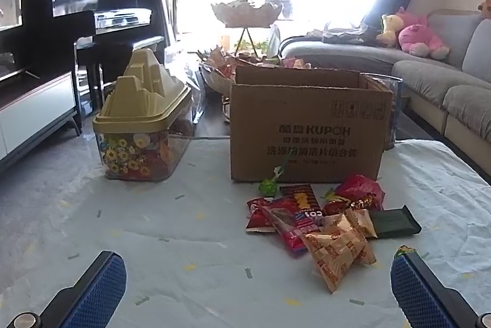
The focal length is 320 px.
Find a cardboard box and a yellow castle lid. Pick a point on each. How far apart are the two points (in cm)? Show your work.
Cardboard box: pixel (333, 116), depth: about 44.0 cm
Yellow castle lid: pixel (144, 99), depth: about 45.1 cm
Gap in the image plane: about 27.5 cm
Depth gap = 45.1 - 44.0 = 1.1 cm
Straight-line distance = sqrt(gap in the image plane^2 + depth gap^2) = sqrt(27.5^2 + 1.1^2) = 27.5 cm
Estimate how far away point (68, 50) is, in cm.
153.1
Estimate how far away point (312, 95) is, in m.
0.425
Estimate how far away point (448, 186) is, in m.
0.487
